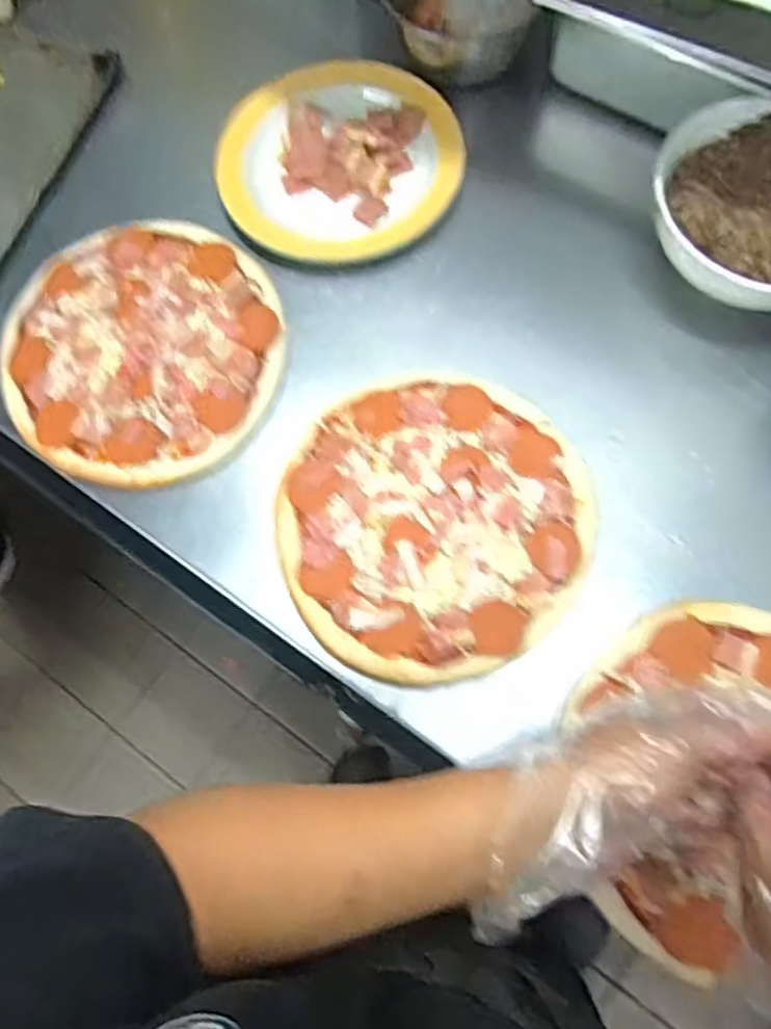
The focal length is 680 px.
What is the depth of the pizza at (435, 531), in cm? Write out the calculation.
Edges: (274, 531), (597, 531)
Real size ≈ 26.5 cm
Apparent size = 597 - 274 = 323 px
Depth = focal length × real size / apparent size = 680 × 26.5 / 323 = 55.8 cm
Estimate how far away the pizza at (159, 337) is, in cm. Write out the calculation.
Edges: (0, 353), (285, 353)
Real size ≈ 26.2 cm
Apparent size = 285 - 0 = 285 px
Depth = focal length × real size / apparent size = 680 × 26.2 / 285 = 62.5 cm
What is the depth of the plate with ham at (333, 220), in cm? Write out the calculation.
Edges: (213, 164), (467, 164)
Real size ≈ 25.1 cm
Apparent size = 467 - 213 = 254 px
Depth = focal length × real size / apparent size = 680 × 25.1 / 254 = 67.2 cm
